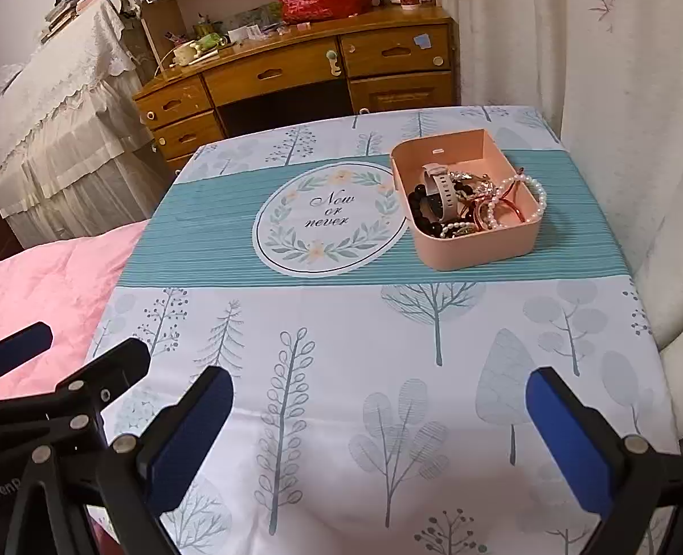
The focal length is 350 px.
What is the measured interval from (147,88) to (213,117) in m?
0.328

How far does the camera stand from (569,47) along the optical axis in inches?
11.58

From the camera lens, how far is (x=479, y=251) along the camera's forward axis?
1.011 feet

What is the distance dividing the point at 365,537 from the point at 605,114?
471 mm

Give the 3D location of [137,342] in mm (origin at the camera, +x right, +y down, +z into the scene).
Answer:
(-94, 30, 137)

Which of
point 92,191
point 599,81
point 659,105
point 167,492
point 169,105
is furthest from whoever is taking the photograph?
point 92,191

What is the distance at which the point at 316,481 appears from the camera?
241mm

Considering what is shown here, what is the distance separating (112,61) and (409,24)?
3.900 ft

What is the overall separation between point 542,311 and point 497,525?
0.191 meters

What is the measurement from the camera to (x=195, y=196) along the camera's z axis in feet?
1.751

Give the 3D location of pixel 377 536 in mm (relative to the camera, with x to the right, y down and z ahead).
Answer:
(21, 190, 203)

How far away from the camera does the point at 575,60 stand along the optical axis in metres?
0.292

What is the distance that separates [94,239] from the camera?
0.815 metres

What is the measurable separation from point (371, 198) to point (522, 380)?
276 mm

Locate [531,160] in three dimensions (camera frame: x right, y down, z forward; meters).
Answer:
(0.257, -0.160, 0.405)

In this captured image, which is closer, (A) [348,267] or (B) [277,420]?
(B) [277,420]

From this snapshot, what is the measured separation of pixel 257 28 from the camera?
1.017 metres

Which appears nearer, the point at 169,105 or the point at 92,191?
the point at 169,105

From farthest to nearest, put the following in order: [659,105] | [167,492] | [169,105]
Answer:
[169,105]
[659,105]
[167,492]

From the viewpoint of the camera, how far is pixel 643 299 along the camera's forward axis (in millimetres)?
248

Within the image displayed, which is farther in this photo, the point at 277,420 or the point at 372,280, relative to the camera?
the point at 372,280

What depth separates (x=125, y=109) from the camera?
44.26 inches

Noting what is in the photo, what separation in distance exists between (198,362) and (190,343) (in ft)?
0.091
